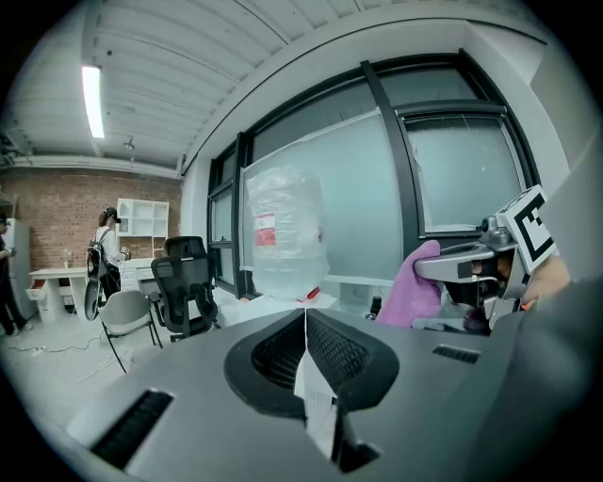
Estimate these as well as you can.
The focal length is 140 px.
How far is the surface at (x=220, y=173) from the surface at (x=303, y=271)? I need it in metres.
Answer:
2.53 metres
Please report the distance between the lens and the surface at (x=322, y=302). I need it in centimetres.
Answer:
48 centimetres
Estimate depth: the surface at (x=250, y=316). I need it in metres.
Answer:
0.43 metres
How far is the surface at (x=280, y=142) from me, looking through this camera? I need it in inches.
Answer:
53 inches
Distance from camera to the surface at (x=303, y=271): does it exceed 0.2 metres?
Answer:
Yes
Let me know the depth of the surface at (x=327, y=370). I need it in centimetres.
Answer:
8 centimetres
